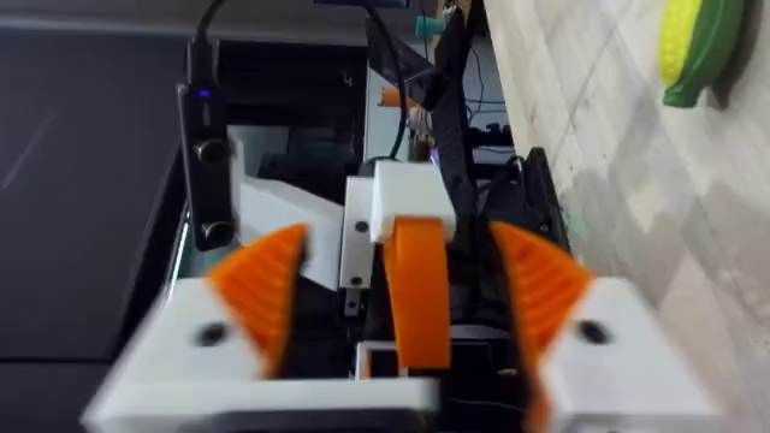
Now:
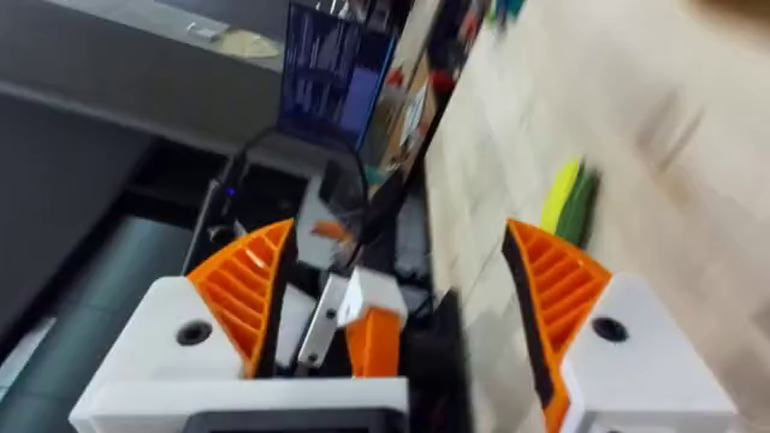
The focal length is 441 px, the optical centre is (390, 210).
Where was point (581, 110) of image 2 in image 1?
out of view
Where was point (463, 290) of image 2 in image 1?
[550, 146]
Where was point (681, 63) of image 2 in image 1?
out of view
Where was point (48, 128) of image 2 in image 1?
[112, 58]
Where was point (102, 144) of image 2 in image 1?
[163, 62]
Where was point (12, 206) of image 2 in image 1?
[112, 140]
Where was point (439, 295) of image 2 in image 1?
[522, 154]
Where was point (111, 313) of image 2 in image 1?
hidden
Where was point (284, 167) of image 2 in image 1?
[339, 39]
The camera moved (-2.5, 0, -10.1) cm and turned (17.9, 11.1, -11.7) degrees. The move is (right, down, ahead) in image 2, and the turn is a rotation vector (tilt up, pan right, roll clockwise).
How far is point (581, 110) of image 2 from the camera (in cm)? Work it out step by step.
Match in image 1: out of view, so can't triangulate
Depth by eye ≈ 40.2 cm
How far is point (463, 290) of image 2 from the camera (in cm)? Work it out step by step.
Match in image 1: (550, 146)
Lens distortion: small
Without the rotation = (550, 146) rotated by (-17.9, -11.1, 11.7) degrees = (455, 308)
Parallax in y = 308 − 290 = 18 px
Pixels from centre = 308 − 210 = 98 px
Depth = (focal length × move down − pixels from centre × move ahead) / parallax = (441 × 0 − 98 × (-10.1)) / 18 = (0 − (-989.8)) / 18 = 989.8 / 18 = 55.0 cm
